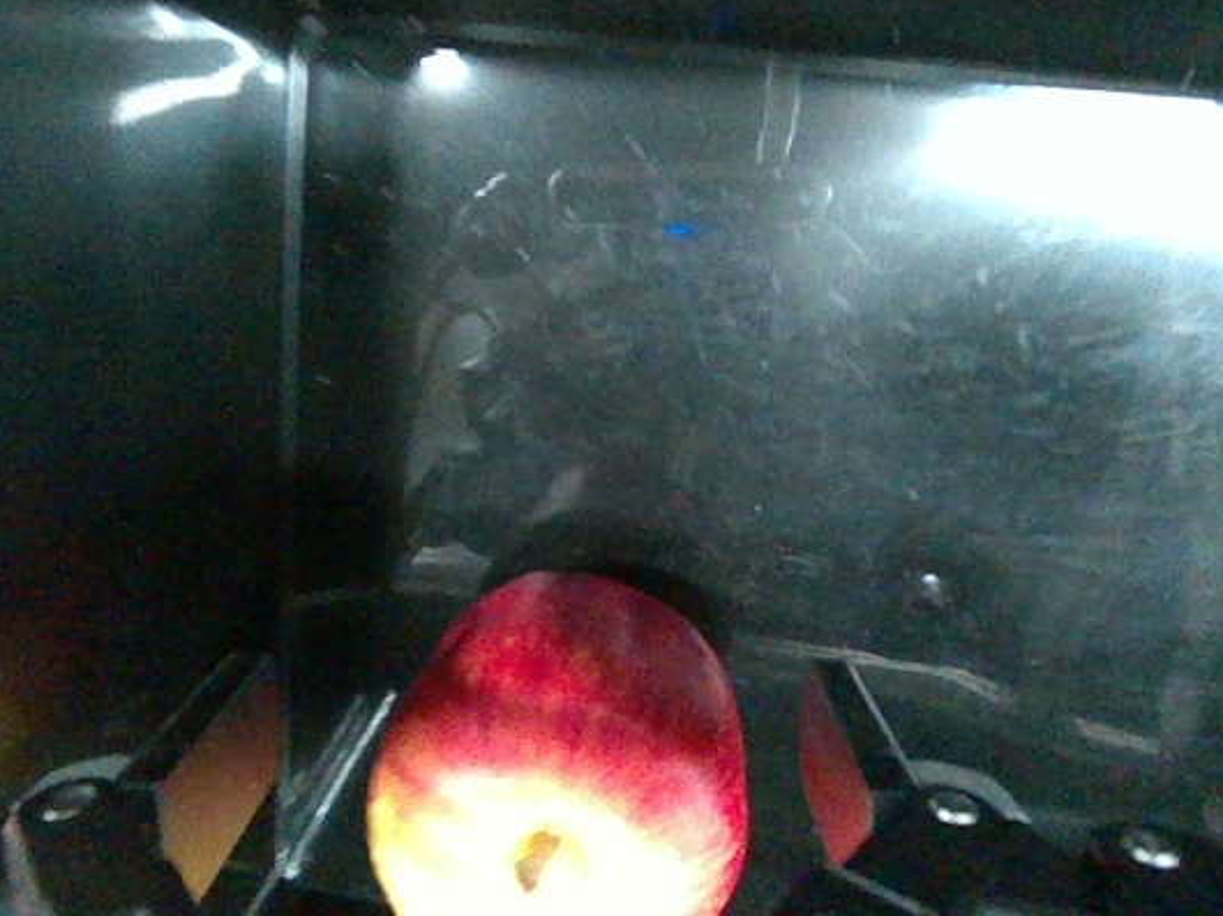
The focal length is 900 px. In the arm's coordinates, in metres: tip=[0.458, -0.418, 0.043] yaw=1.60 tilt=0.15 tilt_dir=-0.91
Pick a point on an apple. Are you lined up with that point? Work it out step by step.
Apple: at (559, 771)
Where the gripper would land: (539, 710)
Gap right in the picture ~ 0.005 m
Gap up in the picture ~ -0.004 m
Picture right, in the arm's axes = (cos(yaw), sin(yaw)) = (cos(1.60), sin(1.60)) = (-0.029, 1.000)
Picture up, in the arm's axes = (-sin(yaw), cos(yaw)) = (-1.000, -0.029)
Move = gap right * picture right + gap up * picture up = 0.005 * (-0.029, 1.000) + (-0.004) * (-1.000, -0.029) = (0.004, 0.005) m
Target = tip + move = (0.458, -0.418) + (0.004, 0.005) = (0.462, -0.413) m
Length of the move = sqrt(0.004**2 + 0.005**2) = 0.006 m
Lined up (within 0.02 m)? 0.006 < 0.02, so yes
